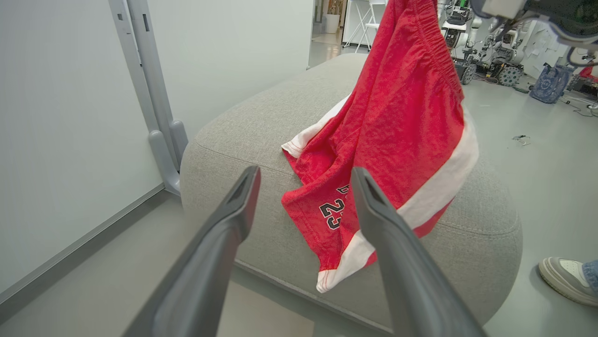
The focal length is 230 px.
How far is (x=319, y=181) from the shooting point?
28.8cm

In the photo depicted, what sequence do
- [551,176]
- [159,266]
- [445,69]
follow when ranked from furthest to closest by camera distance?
[551,176] → [159,266] → [445,69]

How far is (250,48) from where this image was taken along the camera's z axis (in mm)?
832

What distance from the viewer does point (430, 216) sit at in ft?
0.758

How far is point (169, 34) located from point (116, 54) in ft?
0.480

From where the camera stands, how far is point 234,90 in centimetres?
83.1

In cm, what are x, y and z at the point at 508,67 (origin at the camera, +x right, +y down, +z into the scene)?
(232.7, -122.1, 240.1)

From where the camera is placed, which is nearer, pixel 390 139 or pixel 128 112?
pixel 390 139

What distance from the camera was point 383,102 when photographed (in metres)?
0.236

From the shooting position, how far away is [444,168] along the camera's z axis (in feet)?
0.696

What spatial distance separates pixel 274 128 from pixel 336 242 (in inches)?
8.34

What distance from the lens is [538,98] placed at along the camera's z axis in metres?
2.258

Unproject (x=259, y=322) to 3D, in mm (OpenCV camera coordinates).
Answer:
(-88, 309, 467)

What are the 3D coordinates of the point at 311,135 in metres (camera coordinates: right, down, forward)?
(0.016, -0.058, 0.322)

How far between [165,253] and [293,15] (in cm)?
108.4

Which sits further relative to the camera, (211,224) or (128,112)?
(128,112)

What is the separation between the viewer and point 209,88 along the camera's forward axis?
0.723 m

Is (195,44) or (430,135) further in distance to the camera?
(195,44)

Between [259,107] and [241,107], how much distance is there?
0.041m

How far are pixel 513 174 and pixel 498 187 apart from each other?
3.924 feet

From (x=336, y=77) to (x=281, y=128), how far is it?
346mm

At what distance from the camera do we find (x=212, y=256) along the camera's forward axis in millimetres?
68

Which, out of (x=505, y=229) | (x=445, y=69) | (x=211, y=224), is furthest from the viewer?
(x=505, y=229)
